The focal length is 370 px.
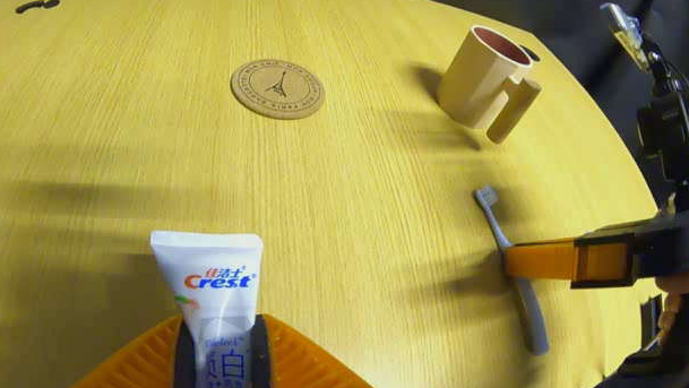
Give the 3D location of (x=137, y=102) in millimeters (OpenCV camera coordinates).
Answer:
(-177, -91, 267)

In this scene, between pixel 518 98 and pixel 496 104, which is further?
pixel 496 104

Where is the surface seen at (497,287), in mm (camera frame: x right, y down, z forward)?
(138, 92, 288)

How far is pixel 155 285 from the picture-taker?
0.19 m

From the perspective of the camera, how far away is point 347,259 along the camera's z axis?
256 mm

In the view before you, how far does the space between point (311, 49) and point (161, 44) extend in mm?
175

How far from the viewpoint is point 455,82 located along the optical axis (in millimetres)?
380

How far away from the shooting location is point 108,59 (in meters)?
0.28

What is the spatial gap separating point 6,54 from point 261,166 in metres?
0.33

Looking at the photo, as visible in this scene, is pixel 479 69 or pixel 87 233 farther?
pixel 479 69

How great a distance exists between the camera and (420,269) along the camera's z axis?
10.72 inches

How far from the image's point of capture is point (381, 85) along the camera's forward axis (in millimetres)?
395

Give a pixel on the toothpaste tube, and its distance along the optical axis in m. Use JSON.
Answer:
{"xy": [215, 313], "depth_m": 0.124}

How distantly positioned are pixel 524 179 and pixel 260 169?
300 mm

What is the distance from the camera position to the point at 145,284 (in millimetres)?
191

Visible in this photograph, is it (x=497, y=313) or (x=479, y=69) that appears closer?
(x=497, y=313)

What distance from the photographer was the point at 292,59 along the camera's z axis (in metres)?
0.37

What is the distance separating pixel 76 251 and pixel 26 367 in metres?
0.10
